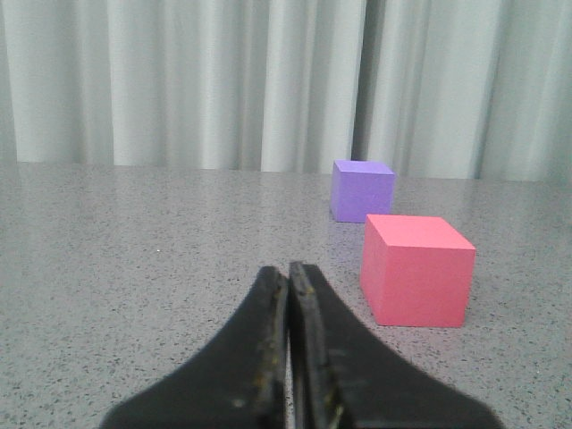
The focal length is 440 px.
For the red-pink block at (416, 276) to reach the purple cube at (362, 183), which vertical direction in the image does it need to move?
up
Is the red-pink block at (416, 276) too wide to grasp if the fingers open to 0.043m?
Yes.
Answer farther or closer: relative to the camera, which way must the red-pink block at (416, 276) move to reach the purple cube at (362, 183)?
farther
